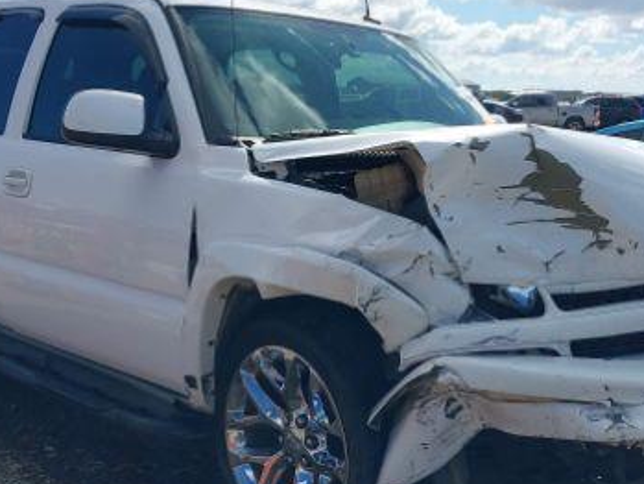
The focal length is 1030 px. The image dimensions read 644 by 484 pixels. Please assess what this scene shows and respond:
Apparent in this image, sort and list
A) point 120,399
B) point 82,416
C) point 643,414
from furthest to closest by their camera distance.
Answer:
point 82,416 → point 120,399 → point 643,414

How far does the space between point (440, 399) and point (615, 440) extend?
19.8 inches

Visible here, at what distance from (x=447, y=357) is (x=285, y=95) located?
1537mm

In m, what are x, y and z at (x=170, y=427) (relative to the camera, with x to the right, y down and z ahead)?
(-0.57, 0.70, 3.82)

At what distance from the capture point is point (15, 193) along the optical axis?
4515 mm

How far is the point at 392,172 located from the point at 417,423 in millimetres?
787

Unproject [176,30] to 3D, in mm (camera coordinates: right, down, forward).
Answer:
(-565, -818, 4039)

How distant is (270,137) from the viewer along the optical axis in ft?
12.4

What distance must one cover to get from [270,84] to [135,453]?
1868 millimetres

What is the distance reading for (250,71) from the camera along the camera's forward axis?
4063mm

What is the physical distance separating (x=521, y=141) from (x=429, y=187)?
0.35m

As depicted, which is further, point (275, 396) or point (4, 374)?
point (4, 374)

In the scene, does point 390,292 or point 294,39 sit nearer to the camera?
point 390,292

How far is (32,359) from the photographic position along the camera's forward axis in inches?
186

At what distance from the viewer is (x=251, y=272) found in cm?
337

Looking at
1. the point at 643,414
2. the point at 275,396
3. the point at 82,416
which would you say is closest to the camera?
the point at 643,414

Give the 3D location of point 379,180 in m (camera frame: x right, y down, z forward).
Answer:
(0.18, -0.19, 3.22)

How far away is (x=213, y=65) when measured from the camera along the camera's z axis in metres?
3.98

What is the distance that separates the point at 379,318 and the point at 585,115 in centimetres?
3728

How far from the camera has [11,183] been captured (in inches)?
179

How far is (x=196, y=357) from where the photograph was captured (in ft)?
12.3

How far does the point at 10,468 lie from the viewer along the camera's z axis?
4.62 meters

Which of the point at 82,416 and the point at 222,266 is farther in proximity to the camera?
the point at 82,416
